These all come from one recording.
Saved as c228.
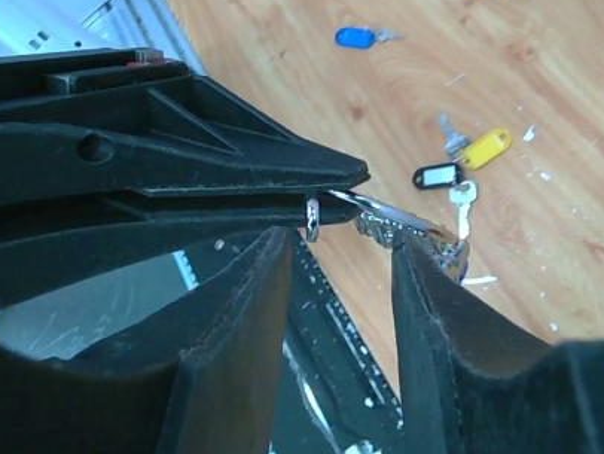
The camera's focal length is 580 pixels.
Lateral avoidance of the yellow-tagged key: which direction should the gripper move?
left
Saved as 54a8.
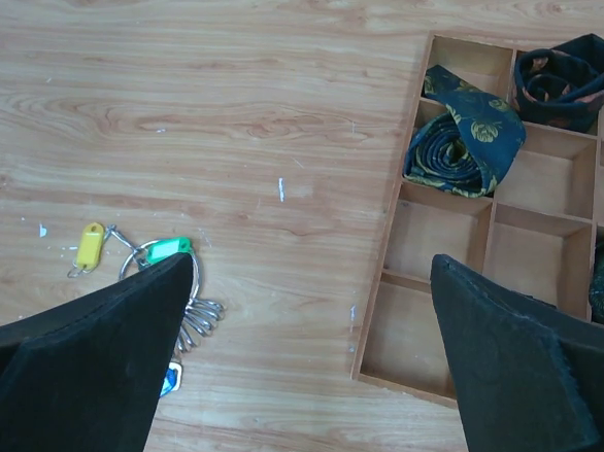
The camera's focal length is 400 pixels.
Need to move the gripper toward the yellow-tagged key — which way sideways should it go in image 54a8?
left
